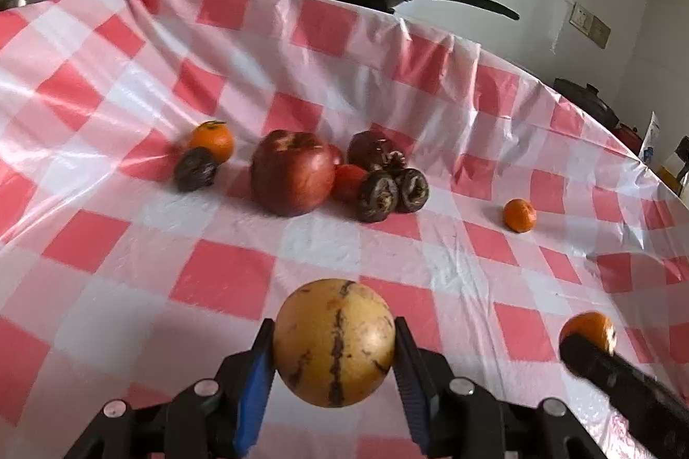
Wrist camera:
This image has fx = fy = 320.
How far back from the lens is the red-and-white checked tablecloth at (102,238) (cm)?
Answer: 18.1
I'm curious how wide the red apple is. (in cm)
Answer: 6.4
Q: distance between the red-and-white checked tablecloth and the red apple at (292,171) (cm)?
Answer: 14.6
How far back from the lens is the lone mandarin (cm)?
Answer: 32.2
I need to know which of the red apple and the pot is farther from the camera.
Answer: pot
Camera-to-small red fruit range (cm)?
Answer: 27.0
